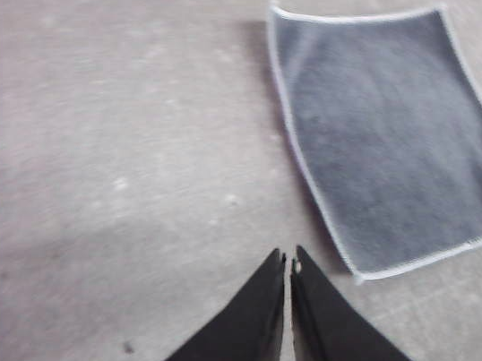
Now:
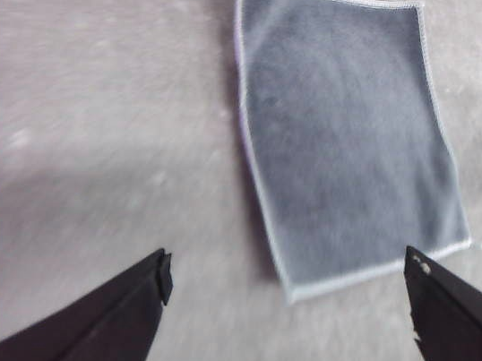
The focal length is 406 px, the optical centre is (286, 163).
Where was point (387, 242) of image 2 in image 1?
[451, 226]
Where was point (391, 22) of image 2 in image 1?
[417, 29]
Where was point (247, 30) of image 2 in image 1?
[283, 64]
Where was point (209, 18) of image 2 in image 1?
[250, 63]
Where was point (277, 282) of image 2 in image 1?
[347, 275]
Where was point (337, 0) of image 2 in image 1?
[360, 22]
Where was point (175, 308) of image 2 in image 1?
hidden
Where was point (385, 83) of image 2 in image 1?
[421, 83]
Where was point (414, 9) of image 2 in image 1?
[436, 12]
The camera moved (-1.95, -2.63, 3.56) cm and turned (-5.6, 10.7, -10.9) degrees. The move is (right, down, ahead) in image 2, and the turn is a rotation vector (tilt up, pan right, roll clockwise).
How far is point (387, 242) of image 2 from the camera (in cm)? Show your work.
Same point in image 1: (451, 226)
Lens distortion: small
Corrected for the turn = (451, 226) rotated by (5.6, -10.7, 10.9) degrees = (357, 205)
Parallax in y = 205 − 242 = -37 px
Pixels from centre = 205 − 163 = 42 px
Depth = (focal length × move down − pixels from centre × move ahead) / parallax = (406 × (-2.63) − 42 × 3.56) / (-37) = (-1067.78 − 149.52) / (-37) = -1217.3 / (-37) = 32.9 cm
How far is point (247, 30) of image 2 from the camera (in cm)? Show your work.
Same point in image 1: (283, 64)
Lens distortion: small
Corrected for the turn = (283, 64) rotated by (5.6, -10.7, 10.9) degrees = (229, 13)
Parallax in x = 229 − 247 = -18 px
Pixels from centre = 229 − 286 = -57 px
Depth = (focal length × move right − pixels from centre × move ahead) / parallax = (406 × (-1.95) − (-57) × 3.56) / (-18) = (-791.7 − (-202.92)) / (-18) = -588.78 / (-18) = 32.7 cm
